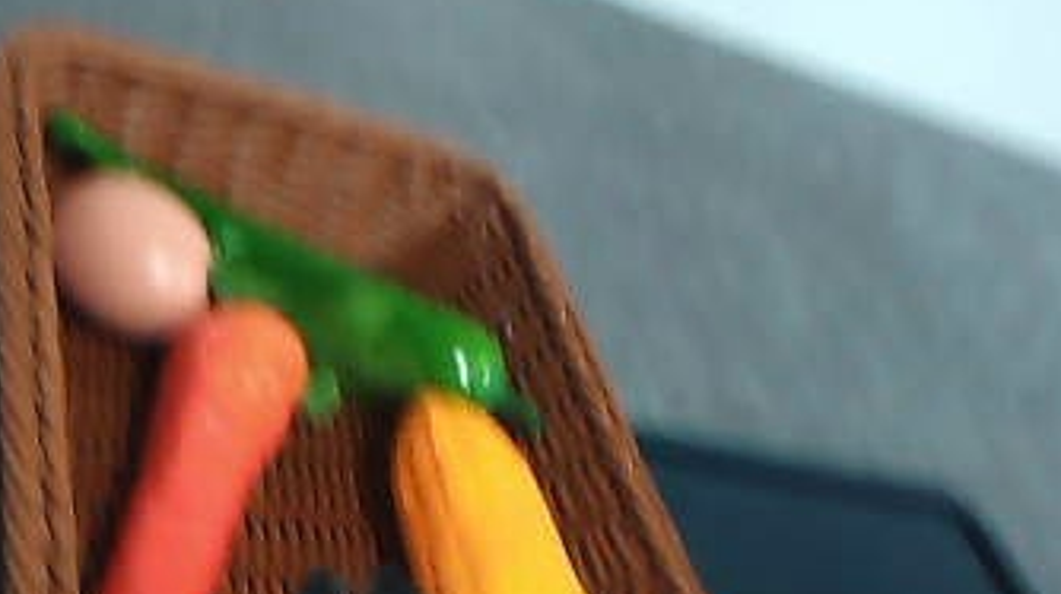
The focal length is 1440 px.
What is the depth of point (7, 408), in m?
0.324
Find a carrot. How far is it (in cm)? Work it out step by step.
Pixel: (185, 487)
Edge pixels: (121, 524), (229, 560)
Size in pixels = sqrt((229 - 121)^2 + (560 - 524)^2) = 114 px
True size ≈ 2.9 cm
Depth = focal length * true size / size in pixels = 1440 * 2.9 / 114 = 36.6 cm
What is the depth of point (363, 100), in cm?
63.6
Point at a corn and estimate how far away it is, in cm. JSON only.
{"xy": [519, 589], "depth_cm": 37.2}
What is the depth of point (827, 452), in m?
0.613
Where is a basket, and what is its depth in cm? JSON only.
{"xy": [46, 544], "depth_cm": 30.0}
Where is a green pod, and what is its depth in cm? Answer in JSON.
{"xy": [335, 309], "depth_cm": 43.4}
